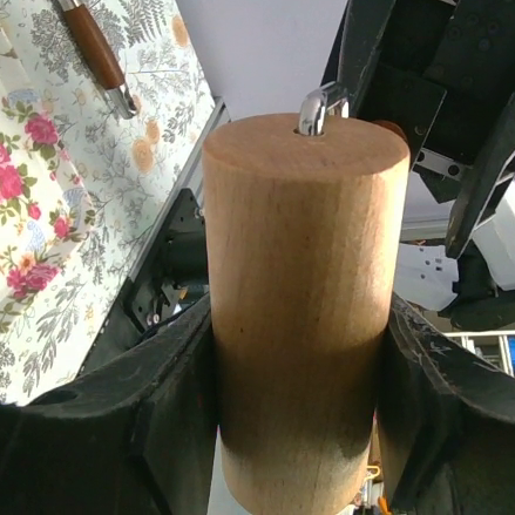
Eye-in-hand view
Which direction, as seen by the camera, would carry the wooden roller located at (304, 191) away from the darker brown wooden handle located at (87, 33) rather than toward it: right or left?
right

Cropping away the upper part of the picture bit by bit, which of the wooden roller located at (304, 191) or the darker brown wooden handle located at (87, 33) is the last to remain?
the wooden roller

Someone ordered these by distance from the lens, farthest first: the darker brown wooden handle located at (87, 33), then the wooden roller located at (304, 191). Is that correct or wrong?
correct

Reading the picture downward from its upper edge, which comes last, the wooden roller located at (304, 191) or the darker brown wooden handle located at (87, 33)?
the wooden roller

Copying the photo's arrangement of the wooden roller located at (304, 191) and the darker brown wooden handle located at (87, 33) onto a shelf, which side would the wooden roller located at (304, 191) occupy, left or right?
right

